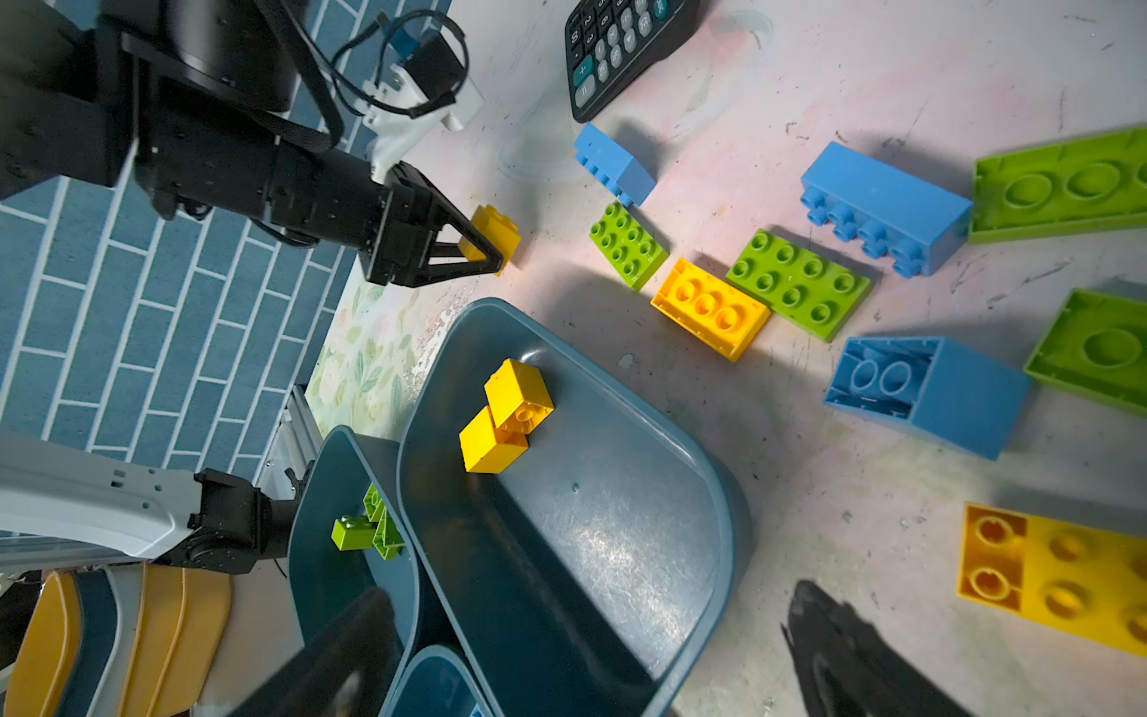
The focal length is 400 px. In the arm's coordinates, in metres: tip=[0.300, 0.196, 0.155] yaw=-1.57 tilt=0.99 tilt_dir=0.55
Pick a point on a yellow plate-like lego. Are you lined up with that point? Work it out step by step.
Yellow plate-like lego: at (1013, 578)
Where the gripper would land if lowered straight down: (756, 558)
Error right in the picture ~ 0.089 m
Error up in the picture ~ -0.001 m
Picture right, in the arm's axes = (cos(yaw), sin(yaw)) = (cos(-1.57), sin(-1.57)) = (0.001, -1.000)
Picture up, in the arm's axes = (-sin(yaw), cos(yaw)) = (1.000, 0.001)
Move = error right * picture right + error up * picture up = 0.089 * (0.001, -1.000) + (-0.001) * (1.000, 0.001) = (-0.001, -0.089) m
Target = tip + move = (0.300, 0.196) + (-0.001, -0.089) = (0.299, 0.107) m
Length of the move = sqrt((-0.001)**2 + (-0.089)**2) = 0.089 m
Lined up (within 0.02 m)? 0.089 >= 0.02, so no
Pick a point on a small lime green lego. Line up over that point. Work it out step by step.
Small lime green lego: at (631, 250)
Where the gripper would land if lowered straight down: (756, 558)
Error right in the picture ~ -0.054 m
Error up in the picture ~ 0.182 m
Picture right, in the arm's axes = (cos(yaw), sin(yaw)) = (cos(-1.57), sin(-1.57)) = (0.001, -1.000)
Picture up, in the arm's axes = (-sin(yaw), cos(yaw)) = (1.000, 0.001)
Move = error right * picture right + error up * picture up = -0.054 * (0.001, -1.000) + 0.182 * (1.000, 0.001) = (0.182, 0.054) m
Target = tip + move = (0.300, 0.196) + (0.182, 0.054) = (0.482, 0.250) m
Length of the move = sqrt(0.182**2 + 0.054**2) = 0.190 m
Lined up to begin with (within 0.02 m)? 0.190 >= 0.02, so no
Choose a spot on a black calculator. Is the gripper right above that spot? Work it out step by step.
Black calculator: at (619, 33)
Where the gripper would land if lowered straight down: (756, 558)
Error right in the picture ~ -0.045 m
Error up in the picture ~ 0.352 m
Picture right, in the arm's axes = (cos(yaw), sin(yaw)) = (cos(-1.57), sin(-1.57)) = (0.001, -1.000)
Picture up, in the arm's axes = (-sin(yaw), cos(yaw)) = (1.000, 0.001)
Move = error right * picture right + error up * picture up = -0.045 * (0.001, -1.000) + 0.352 * (1.000, 0.001) = (0.352, 0.045) m
Target = tip + move = (0.300, 0.196) + (0.352, 0.045) = (0.652, 0.241) m
Length of the move = sqrt(0.352**2 + 0.045**2) = 0.355 m
Lined up (within 0.02 m)? 0.355 >= 0.02, so no
